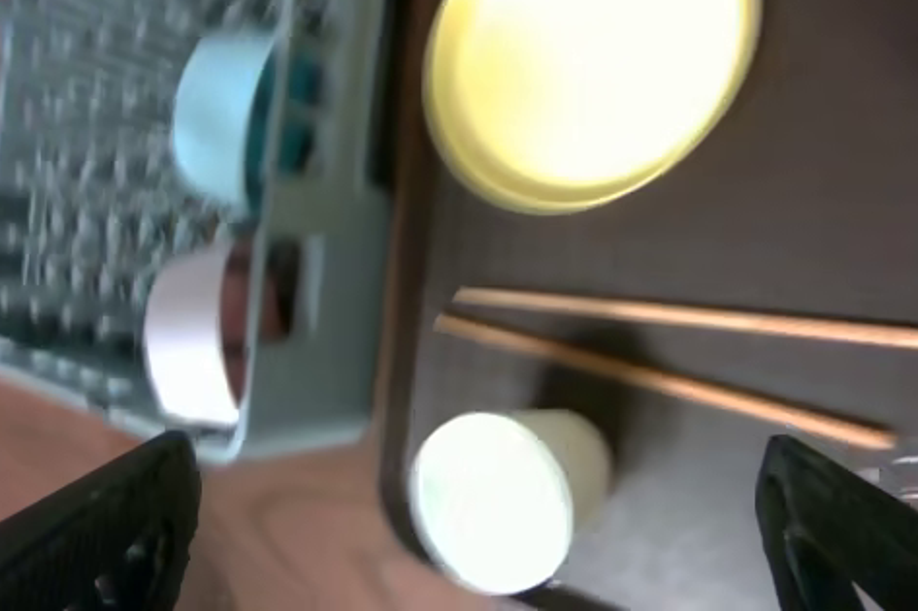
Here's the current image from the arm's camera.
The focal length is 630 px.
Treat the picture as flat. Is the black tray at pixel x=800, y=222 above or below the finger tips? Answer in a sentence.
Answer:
The black tray at pixel x=800, y=222 appears above the finger tips in the picture.
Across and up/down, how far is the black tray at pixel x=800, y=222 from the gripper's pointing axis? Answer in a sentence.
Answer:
Go 15.4 centimeters to the right and 3.6 centimeters down.
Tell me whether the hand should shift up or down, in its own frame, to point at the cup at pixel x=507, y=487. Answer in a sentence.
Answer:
In the gripper's frame, pointing straight at the cup at pixel x=507, y=487 requires the gripper to move down.
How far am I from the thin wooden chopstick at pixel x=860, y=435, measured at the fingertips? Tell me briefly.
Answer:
roughly 25.2 centimeters
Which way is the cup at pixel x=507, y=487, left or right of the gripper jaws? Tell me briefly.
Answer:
Right for the cup at pixel x=507, y=487.
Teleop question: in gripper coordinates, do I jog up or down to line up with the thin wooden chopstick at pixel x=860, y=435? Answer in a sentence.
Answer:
Move down.
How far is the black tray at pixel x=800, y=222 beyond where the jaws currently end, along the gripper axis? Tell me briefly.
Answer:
20.4 centimeters from the fingertips.
